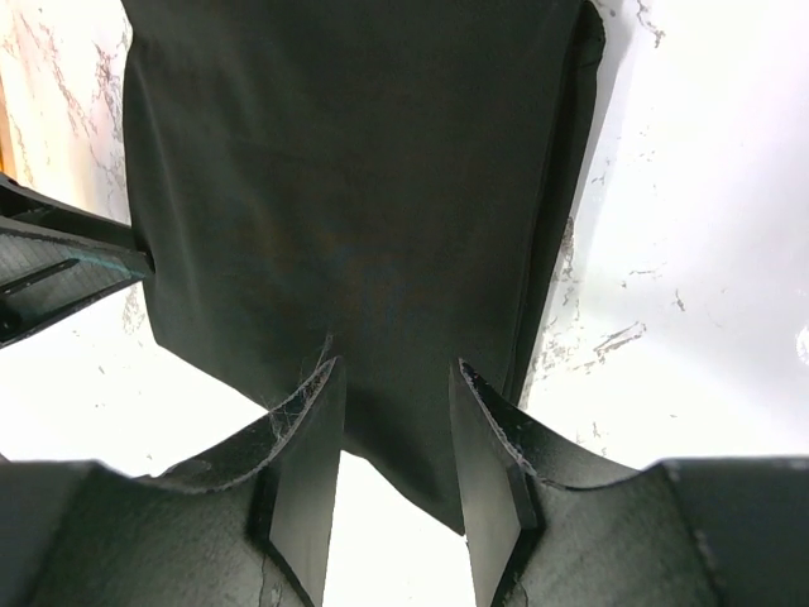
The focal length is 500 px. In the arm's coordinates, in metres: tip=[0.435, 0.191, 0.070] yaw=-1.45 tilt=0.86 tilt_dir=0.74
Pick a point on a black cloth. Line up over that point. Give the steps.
Black cloth: pixel (352, 170)
Where the gripper would land: (464, 340)
Offset right in the image ~ -0.049 m
Offset up in the image ~ 0.063 m
Image right, in the arm's axes = (cos(yaw), sin(yaw)) = (cos(-1.45), sin(-1.45)) = (0.121, -0.993)
Image up, in the arm's axes = (-sin(yaw), cos(yaw)) = (0.993, 0.121)
Move = offset right * image right + offset up * image up = -0.049 * (0.121, -0.993) + 0.063 * (0.993, 0.121) = (0.057, 0.056) m
Goal = tip + move = (0.435, 0.191) + (0.057, 0.056) = (0.492, 0.247) m
Length of the move = sqrt(0.057**2 + 0.056**2) = 0.080 m
Lined up already (within 0.02 m)? 0.080 >= 0.02, so no
